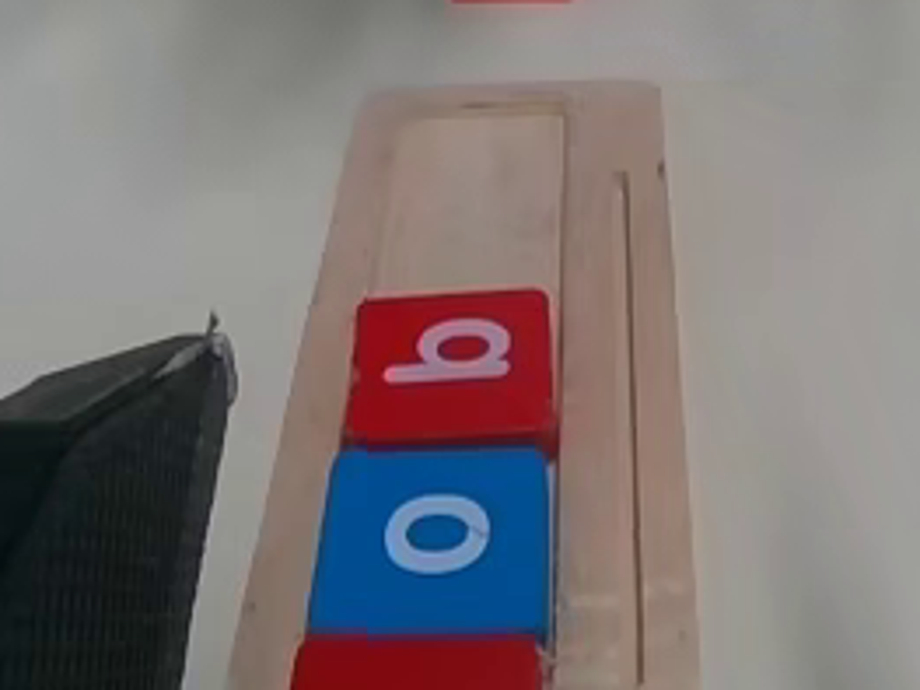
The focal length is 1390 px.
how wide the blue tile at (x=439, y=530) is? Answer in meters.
0.031 meters

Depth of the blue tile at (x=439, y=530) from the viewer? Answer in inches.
7.3 inches

